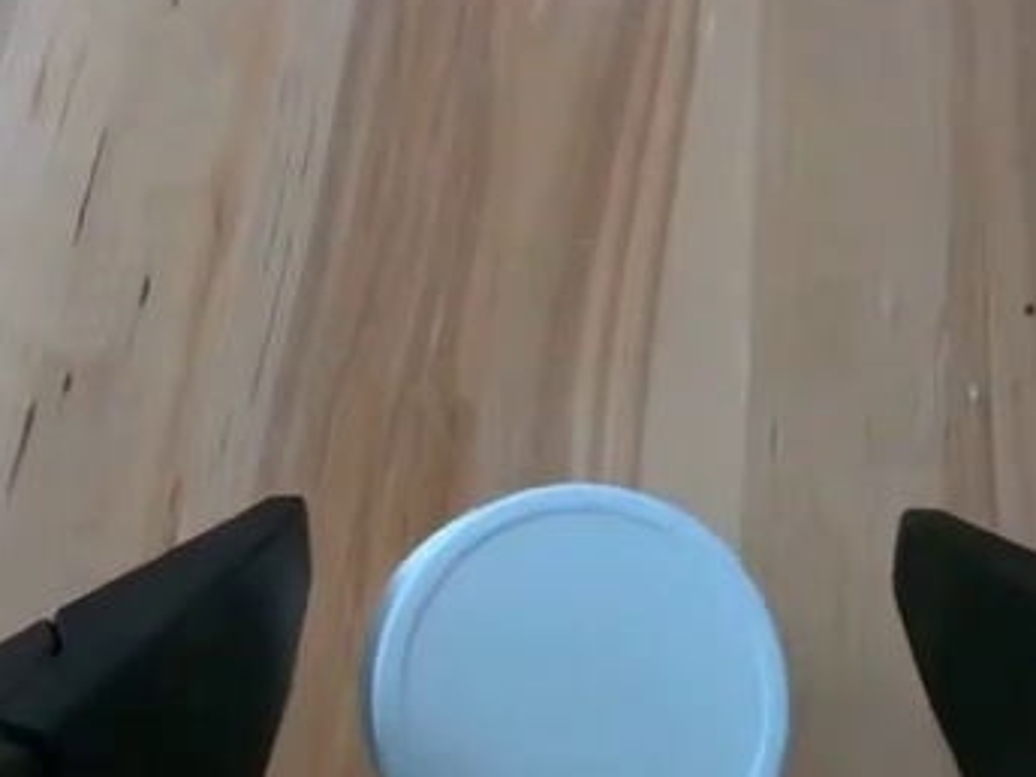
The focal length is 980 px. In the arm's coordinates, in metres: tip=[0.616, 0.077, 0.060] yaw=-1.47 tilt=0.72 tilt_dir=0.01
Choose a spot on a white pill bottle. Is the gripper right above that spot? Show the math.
White pill bottle: pixel (582, 700)
Going straight down, the gripper lands at: (620, 558)
Offset right in the picture ≈ -0.008 m
Offset up in the picture ≈ -0.016 m
Picture right, in the arm's axes = (cos(yaw), sin(yaw)) = (cos(-1.47), sin(-1.47)) = (0.101, -0.995)
Picture up, in the arm's axes = (-sin(yaw), cos(yaw)) = (0.995, 0.101)
Move = offset right × picture right + offset up × picture up = -0.008 × (0.101, -0.995) + (-0.016) × (0.995, 0.101) = (-0.017, 0.006) m
New position = tip + move = (0.616, 0.077) + (-0.017, 0.006) = (0.599, 0.083) m
Distance to move = √((-0.017)² + 0.006²) = 0.018 m
Lined up (within 0.02 m)? 0.018 < 0.02, so yes
